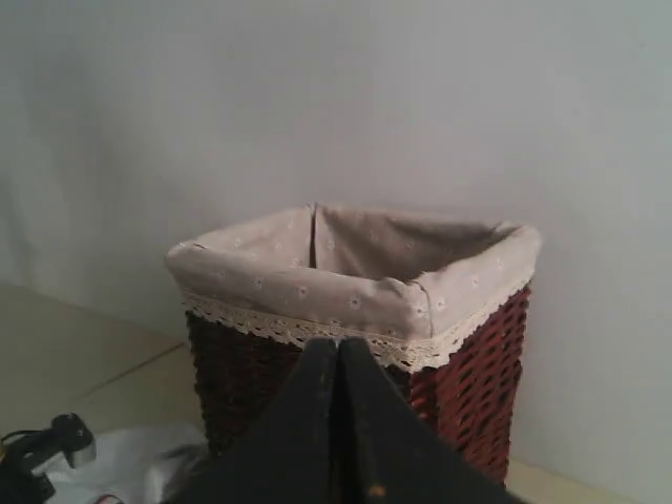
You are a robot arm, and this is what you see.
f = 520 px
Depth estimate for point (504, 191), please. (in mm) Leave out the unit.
556

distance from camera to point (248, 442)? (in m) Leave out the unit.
0.075

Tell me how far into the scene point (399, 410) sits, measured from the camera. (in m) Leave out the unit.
0.085

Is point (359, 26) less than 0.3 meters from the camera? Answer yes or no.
No.

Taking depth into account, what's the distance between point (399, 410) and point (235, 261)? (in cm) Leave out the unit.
35.0

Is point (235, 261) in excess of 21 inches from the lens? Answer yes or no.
No.

